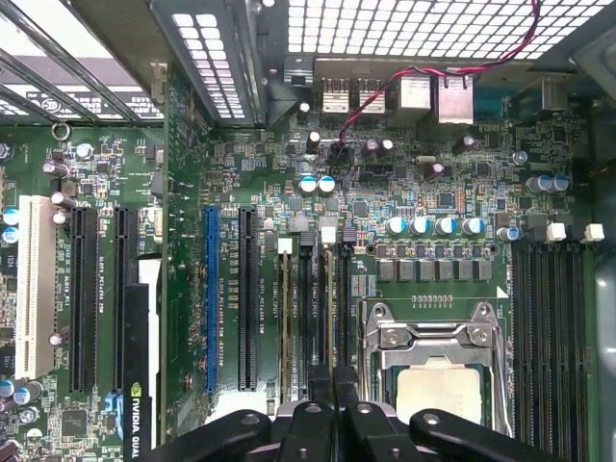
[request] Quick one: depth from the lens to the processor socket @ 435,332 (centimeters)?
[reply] Maybe 19.6 cm.
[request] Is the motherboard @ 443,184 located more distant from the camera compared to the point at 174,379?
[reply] yes
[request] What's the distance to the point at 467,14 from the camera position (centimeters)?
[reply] Close to 13.7 cm.
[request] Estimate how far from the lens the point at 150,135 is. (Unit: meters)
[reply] About 0.197 m from the camera.
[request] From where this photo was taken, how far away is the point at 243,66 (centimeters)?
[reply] Approximately 13.5 cm.
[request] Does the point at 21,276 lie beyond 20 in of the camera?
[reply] no
